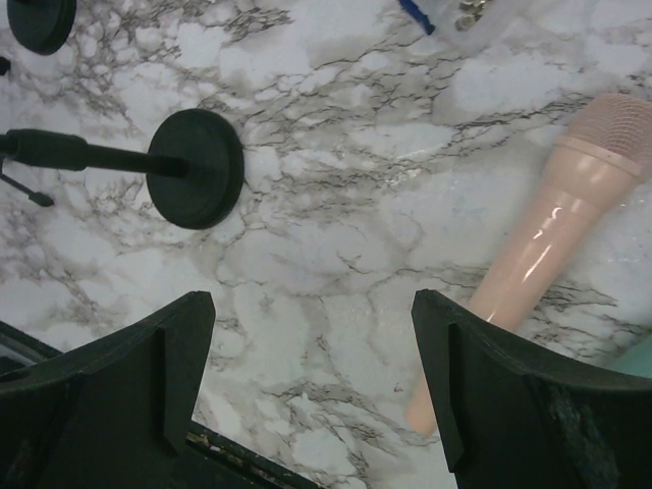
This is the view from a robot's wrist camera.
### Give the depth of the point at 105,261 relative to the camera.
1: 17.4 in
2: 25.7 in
1

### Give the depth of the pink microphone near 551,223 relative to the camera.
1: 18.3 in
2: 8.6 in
2

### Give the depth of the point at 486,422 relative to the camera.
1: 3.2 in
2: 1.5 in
1

